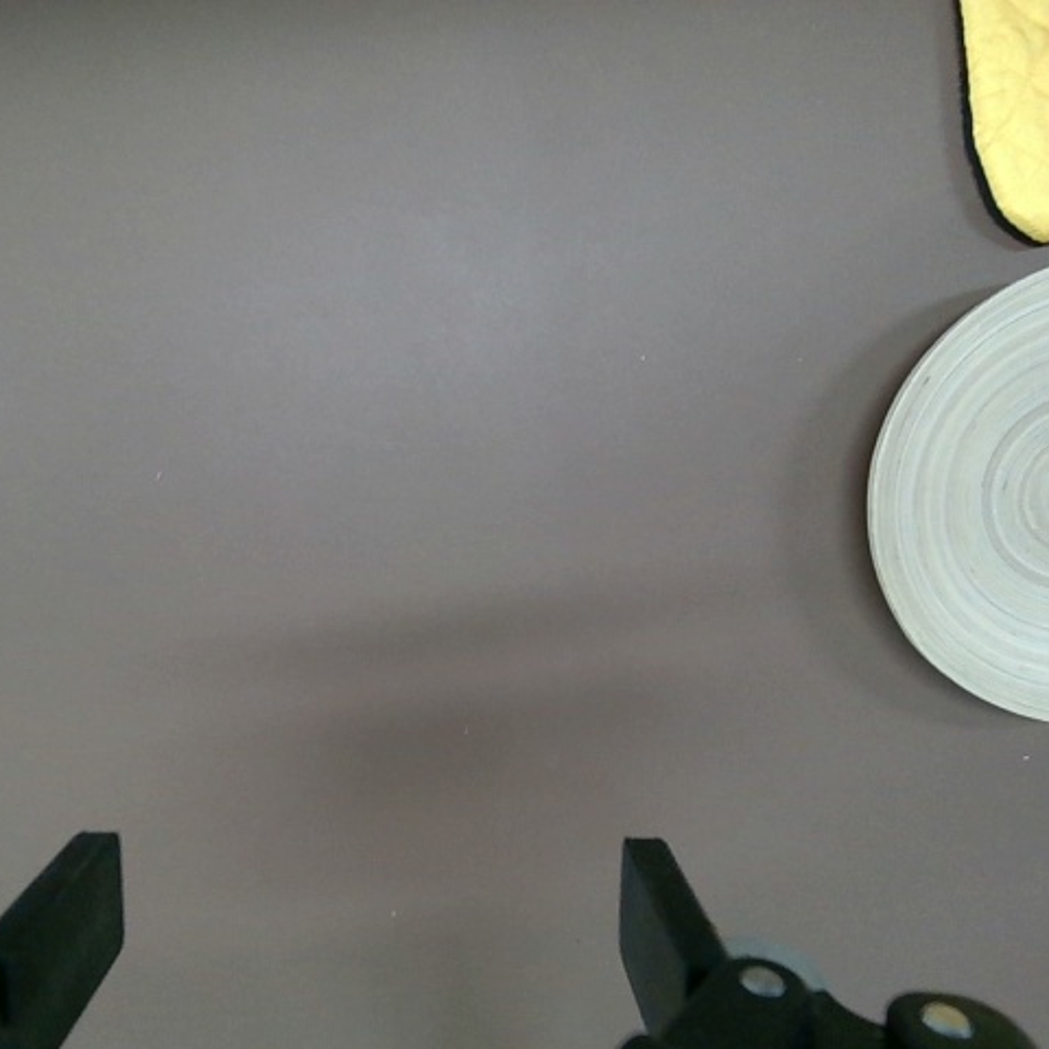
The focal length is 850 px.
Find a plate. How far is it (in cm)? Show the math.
Position in the image: (997, 457)
Edges: (994, 296), (994, 702)
Size in pixels = 702 - 296 = 406 px
Real size ≈ 26.3 cm
Distance = focal length * real size / size in pixels = 850 * 26.3 / 406 = 55.1 cm
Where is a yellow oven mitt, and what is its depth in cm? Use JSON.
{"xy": [1036, 53], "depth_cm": 51.7}
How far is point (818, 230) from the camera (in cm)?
53.8
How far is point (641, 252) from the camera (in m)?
0.544
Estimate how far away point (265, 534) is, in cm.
57.8
